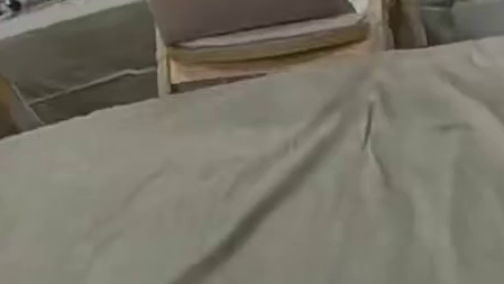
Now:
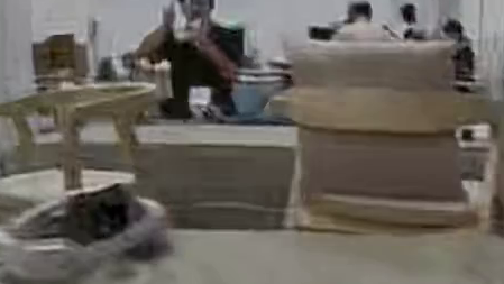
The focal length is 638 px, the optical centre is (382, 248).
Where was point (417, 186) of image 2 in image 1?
[291, 8]
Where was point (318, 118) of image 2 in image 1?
out of view
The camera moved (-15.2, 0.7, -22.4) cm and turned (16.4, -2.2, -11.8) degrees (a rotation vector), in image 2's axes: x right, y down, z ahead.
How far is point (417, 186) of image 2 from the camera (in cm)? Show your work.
In image 1: (291, 8)
Lens distortion: too large to triangulate
Depth by eye ≈ 151.6 cm
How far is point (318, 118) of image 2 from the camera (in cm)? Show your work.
In image 1: out of view, so can't triangulate
Depth by eye ≈ 143.5 cm
